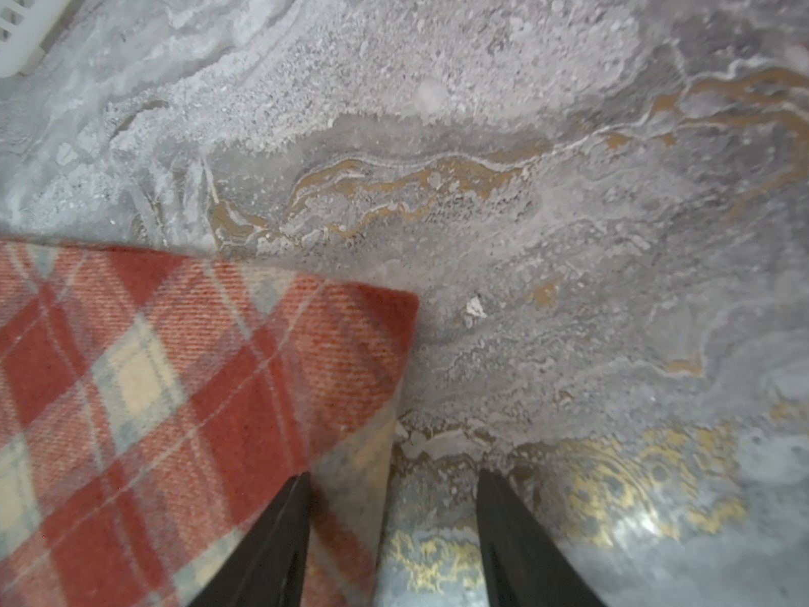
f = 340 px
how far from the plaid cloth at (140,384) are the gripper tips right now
122 mm

